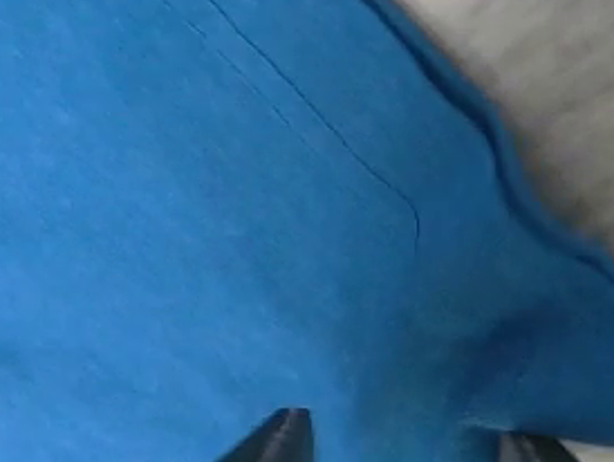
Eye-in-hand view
> How much is the distance from point (131,43) to point (238,449)? Answer in meters.
0.073
> distance camera point (10,319)
Answer in meters.
0.206
> Farther one, point (131,43) or point (480,294)?
point (131,43)
